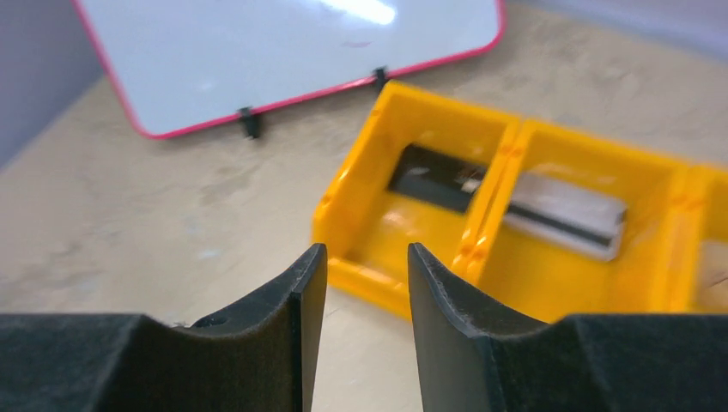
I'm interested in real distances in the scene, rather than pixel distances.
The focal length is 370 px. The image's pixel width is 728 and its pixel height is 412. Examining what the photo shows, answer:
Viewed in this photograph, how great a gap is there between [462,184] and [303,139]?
0.595ft

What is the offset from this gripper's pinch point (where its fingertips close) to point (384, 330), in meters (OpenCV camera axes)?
(0.013, 0.087, 0.171)

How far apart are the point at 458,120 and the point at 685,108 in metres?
0.237

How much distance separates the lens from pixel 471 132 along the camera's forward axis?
1.080 feet

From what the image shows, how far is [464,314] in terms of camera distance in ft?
0.254

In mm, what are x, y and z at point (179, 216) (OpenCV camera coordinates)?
(-206, 5, 400)

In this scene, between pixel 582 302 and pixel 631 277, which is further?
pixel 582 302

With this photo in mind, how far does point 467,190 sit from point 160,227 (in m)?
0.322

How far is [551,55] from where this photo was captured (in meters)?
0.413

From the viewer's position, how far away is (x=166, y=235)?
1.289ft

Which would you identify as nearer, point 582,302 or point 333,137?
point 582,302

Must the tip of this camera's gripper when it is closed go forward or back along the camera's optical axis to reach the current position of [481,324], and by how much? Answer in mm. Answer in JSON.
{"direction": "back", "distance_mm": 80}

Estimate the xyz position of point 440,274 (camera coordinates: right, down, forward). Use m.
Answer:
(0.020, 0.018, 0.106)

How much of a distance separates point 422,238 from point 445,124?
0.107 meters

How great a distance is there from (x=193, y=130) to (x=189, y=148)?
0.028m

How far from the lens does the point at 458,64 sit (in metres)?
0.426

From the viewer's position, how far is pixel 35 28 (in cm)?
45.9

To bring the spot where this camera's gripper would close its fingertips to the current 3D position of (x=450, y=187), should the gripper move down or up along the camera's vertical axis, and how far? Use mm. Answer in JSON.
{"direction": "up", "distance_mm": 39}

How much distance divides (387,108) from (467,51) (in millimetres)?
132

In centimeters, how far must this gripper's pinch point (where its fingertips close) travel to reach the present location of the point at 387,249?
19.8

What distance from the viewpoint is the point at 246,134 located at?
0.406 metres

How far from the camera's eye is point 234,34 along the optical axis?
1.252ft

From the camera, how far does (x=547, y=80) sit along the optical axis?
400mm

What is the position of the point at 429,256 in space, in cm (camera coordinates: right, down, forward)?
(2.0, 1.5, 12.5)

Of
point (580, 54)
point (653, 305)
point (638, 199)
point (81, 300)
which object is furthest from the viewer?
point (580, 54)

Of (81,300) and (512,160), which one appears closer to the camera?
(512,160)

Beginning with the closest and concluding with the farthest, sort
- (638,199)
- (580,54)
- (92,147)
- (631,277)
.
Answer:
(631,277), (638,199), (580,54), (92,147)
